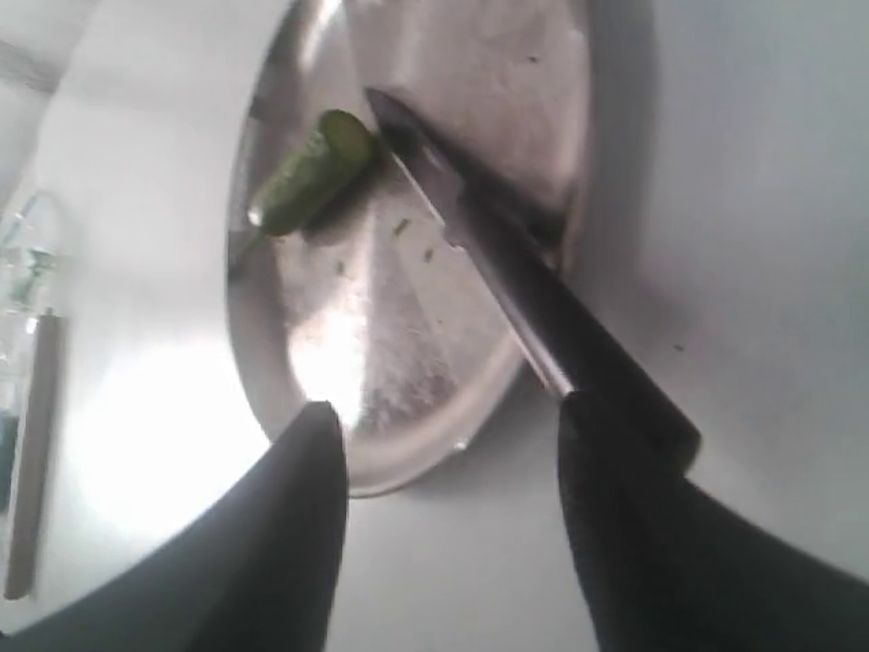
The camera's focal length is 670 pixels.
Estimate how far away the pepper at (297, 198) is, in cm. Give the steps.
True size ≈ 3.1 cm
Edges: (270, 175), (318, 217)
Size in pixels = √((318 − 270)² + (217 − 175)²) = 64 px
Depth = focal length × true size / size in pixels = 670 × 3.1 / 64 = 32.5 cm
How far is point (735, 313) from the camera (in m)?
0.184
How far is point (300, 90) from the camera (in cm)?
36.9
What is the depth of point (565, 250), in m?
0.222
